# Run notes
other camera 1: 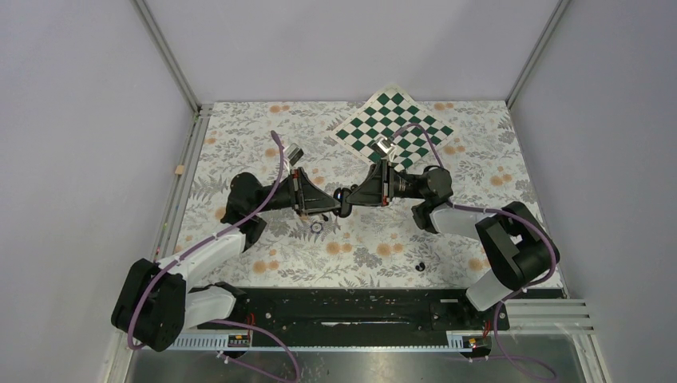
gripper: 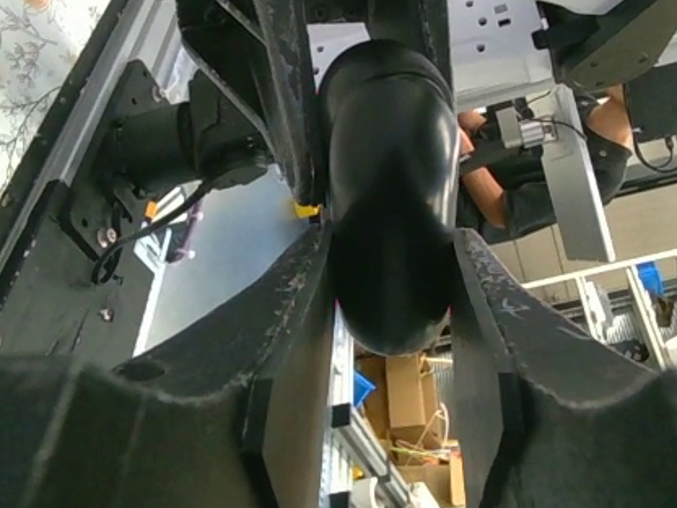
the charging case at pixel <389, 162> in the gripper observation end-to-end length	2.4 inches
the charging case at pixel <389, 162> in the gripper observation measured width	0.9 inches
